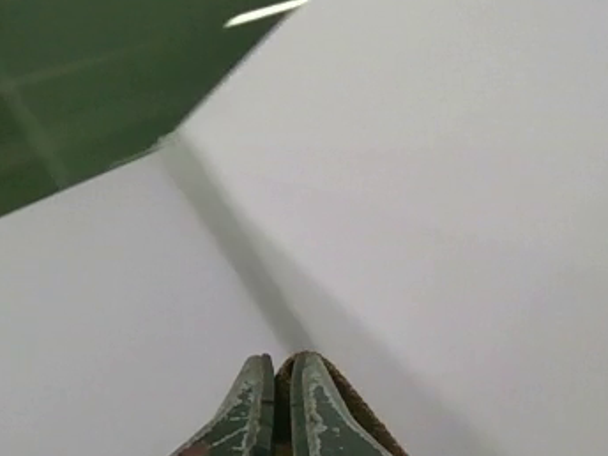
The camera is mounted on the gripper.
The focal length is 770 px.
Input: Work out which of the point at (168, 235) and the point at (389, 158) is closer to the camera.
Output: The point at (389, 158).
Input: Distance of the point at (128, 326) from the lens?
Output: 102.2 cm.
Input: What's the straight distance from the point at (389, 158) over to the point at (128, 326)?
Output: 53.3 cm.
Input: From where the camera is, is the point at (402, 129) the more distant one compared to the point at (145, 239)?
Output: No.
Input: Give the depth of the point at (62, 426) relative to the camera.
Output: 92.4 cm.
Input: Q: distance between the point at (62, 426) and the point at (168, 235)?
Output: 31.1 cm.
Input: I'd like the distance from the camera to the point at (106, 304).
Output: 101.6 cm.
